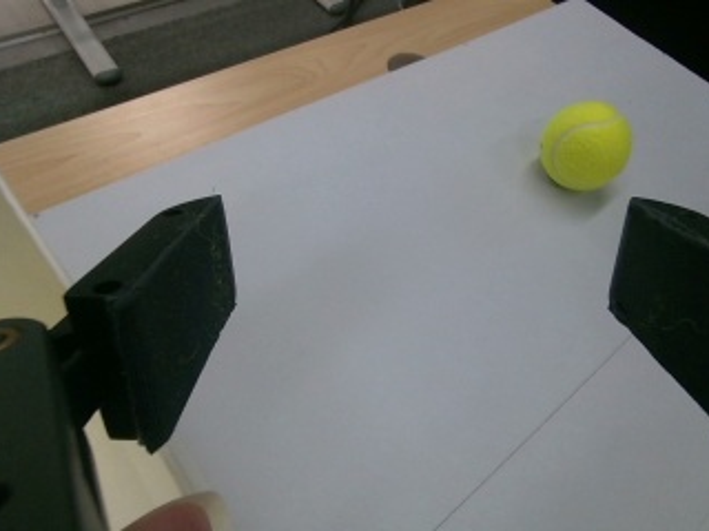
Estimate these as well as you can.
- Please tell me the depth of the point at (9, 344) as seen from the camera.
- The point at (9, 344) sits about 6.9 centimeters away.
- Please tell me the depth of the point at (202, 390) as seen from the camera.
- The point at (202, 390) sits about 26.5 centimeters away.
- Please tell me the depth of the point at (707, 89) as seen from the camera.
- The point at (707, 89) sits about 48.0 centimeters away.
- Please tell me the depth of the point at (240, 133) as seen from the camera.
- The point at (240, 133) sits about 38.4 centimeters away.
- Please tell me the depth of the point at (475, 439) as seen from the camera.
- The point at (475, 439) sits about 26.2 centimeters away.
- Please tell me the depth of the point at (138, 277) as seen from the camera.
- The point at (138, 277) sits about 7.3 centimeters away.
